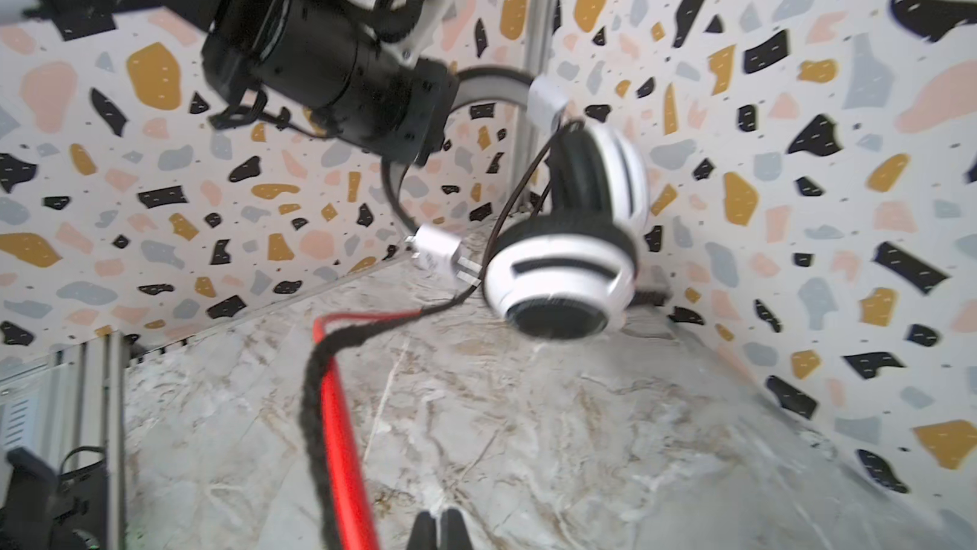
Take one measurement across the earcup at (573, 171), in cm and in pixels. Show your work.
True size ≈ 3.9 cm
Opposite edges: (550, 174), (605, 169)
Size in the image = √((605 - 550)² + (174 - 169)²) = 55 px
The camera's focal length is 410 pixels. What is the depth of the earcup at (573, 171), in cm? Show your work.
Depth = focal length × true size / size in the image = 410 × 3.9 / 55 = 29.1 cm
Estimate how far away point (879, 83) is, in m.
0.36
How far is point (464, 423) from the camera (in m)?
0.50
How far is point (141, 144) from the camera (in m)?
0.49
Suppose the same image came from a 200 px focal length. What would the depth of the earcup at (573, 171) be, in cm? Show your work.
Depth = focal length × true size / size in the image = 200 × 3.9 / 55 = 14.2 cm
